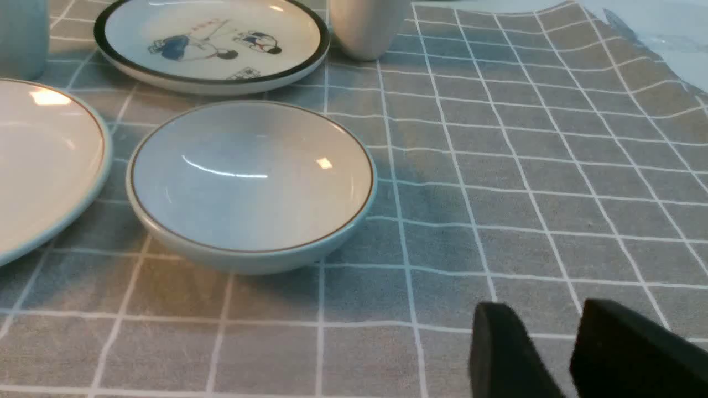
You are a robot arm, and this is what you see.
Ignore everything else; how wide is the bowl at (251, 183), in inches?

It measures about 5.1 inches.

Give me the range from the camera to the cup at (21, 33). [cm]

Close to 36.0 centimetres.

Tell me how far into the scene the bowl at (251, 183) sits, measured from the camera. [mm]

Its depth is about 315 millimetres.

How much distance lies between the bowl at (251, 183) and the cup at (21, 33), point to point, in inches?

Roughly 8.3 inches.

